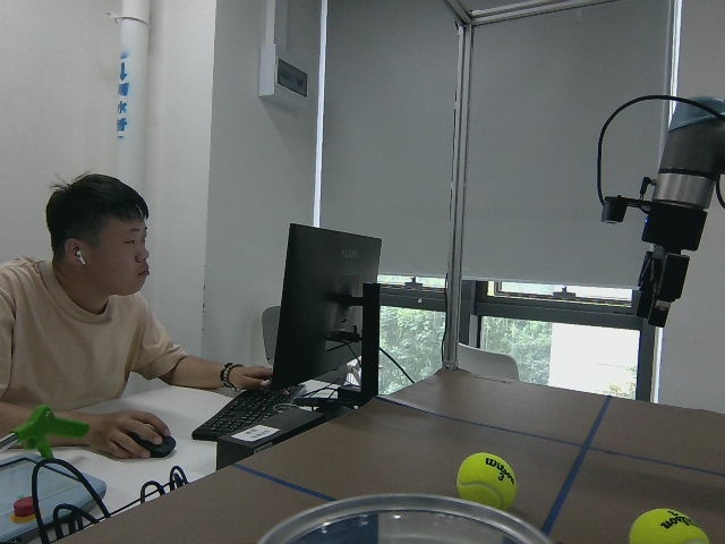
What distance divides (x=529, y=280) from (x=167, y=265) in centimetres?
168.2

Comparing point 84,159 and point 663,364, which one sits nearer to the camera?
point 663,364

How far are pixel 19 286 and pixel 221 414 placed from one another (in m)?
0.503

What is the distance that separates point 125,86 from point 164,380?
1.462 metres

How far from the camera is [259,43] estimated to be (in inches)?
97.69

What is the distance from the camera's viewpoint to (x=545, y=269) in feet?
8.167

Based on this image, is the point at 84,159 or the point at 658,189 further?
the point at 84,159

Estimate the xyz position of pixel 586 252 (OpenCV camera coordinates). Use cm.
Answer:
(102.3, -10.1, 240.4)

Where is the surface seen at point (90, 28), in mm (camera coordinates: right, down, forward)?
(-1255, -1130, 2412)

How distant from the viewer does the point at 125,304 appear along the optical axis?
4.207 ft

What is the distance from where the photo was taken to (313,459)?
2.459ft

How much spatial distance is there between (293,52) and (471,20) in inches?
64.20

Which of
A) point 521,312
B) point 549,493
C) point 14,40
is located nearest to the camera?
point 549,493

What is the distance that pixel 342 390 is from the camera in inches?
52.43

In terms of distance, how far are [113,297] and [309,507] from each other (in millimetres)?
846

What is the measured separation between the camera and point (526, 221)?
8.274 feet

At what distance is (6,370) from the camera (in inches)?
42.22

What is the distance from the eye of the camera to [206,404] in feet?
4.295

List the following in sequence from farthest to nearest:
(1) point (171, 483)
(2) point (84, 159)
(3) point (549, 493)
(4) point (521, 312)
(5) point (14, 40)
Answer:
1. (4) point (521, 312)
2. (2) point (84, 159)
3. (5) point (14, 40)
4. (1) point (171, 483)
5. (3) point (549, 493)

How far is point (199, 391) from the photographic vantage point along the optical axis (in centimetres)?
142.0

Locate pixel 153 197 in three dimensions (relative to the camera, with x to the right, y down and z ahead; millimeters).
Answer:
(-941, -344, 2369)

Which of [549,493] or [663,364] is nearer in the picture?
[549,493]

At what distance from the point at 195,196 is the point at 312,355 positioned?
142.4 centimetres
